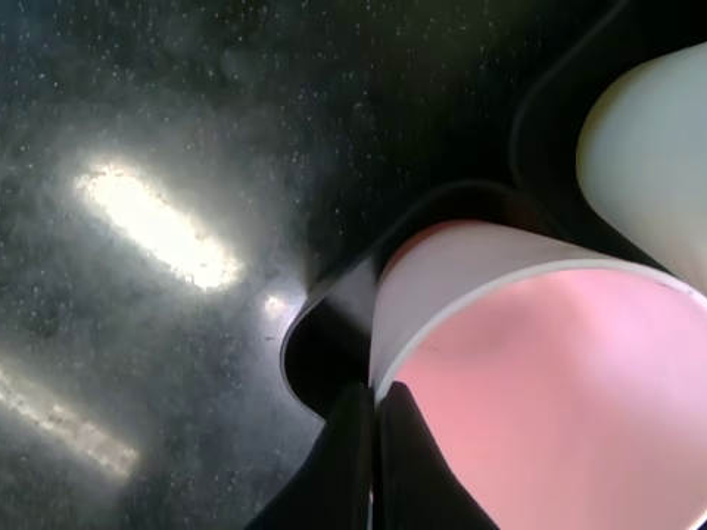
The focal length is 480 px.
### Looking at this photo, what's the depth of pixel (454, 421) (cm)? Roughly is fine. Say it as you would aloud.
fourteen centimetres

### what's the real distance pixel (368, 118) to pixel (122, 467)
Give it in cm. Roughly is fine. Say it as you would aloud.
seventeen centimetres

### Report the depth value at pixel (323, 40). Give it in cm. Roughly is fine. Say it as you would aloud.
sixteen centimetres

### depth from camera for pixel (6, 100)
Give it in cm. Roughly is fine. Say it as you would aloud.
fifteen centimetres

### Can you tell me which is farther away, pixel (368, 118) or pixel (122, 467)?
pixel (122, 467)

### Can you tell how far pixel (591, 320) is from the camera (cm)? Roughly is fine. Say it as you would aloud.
fourteen centimetres

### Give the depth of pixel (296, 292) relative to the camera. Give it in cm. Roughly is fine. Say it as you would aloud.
eighteen centimetres

